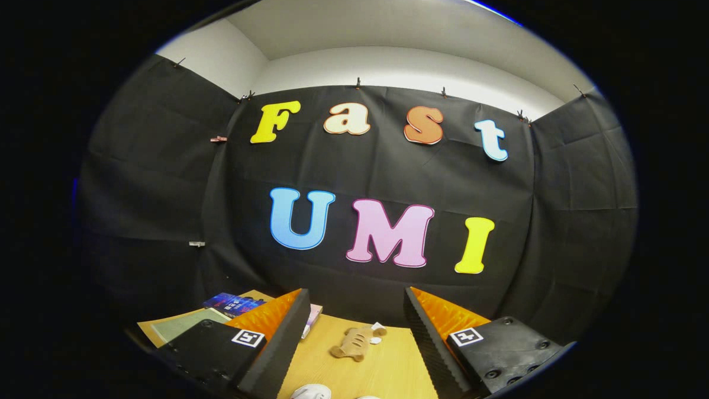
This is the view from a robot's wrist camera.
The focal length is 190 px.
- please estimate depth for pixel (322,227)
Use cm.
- Approx. 85.5cm
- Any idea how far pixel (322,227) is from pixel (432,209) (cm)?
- Approx. 49.3cm
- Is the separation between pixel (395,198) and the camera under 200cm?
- Yes
